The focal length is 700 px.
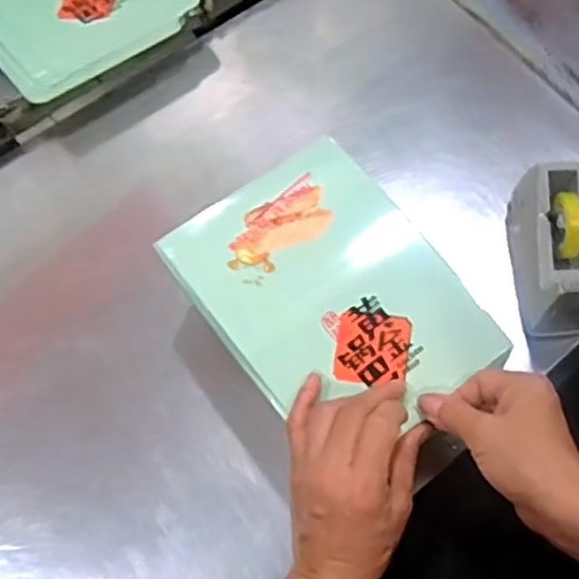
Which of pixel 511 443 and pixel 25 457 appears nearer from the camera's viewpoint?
pixel 511 443

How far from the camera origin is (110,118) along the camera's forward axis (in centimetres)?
81.4

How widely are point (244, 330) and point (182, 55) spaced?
408 mm

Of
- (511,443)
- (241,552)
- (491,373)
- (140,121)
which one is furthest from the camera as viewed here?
(140,121)

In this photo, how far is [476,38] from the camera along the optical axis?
759mm

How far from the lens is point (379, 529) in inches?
17.24

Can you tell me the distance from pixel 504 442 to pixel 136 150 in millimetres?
523

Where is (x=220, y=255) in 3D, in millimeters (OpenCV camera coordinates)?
(-46, -25, 553)

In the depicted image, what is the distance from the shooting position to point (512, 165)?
692mm

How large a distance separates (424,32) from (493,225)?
234mm

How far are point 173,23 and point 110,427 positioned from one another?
40.8 cm

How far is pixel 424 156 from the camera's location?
2.319 feet

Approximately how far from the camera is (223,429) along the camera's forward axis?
62.1cm

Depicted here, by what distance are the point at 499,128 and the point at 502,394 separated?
14.05 inches

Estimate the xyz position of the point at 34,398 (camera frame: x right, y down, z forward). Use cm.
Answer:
(-21.4, 9.8, 68.0)

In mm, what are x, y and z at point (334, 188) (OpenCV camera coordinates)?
(39, -77, 554)

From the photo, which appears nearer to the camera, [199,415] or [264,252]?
[264,252]

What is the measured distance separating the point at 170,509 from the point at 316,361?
193 millimetres

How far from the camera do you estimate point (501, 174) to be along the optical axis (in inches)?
27.20

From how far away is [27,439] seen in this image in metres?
0.663

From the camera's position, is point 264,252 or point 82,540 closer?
point 264,252

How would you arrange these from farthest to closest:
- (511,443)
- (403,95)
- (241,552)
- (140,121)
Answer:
(140,121), (403,95), (241,552), (511,443)

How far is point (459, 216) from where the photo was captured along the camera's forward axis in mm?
692
